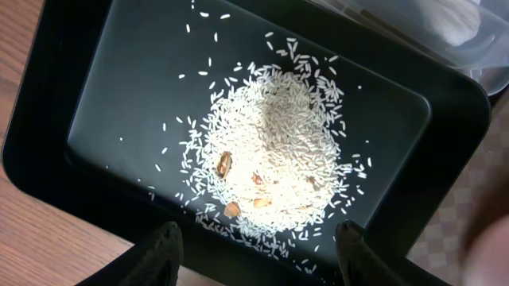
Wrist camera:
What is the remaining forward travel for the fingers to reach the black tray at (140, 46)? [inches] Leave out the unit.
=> 5.3
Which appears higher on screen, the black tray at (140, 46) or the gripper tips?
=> The black tray at (140, 46).
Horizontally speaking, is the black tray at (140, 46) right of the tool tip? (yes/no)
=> No.
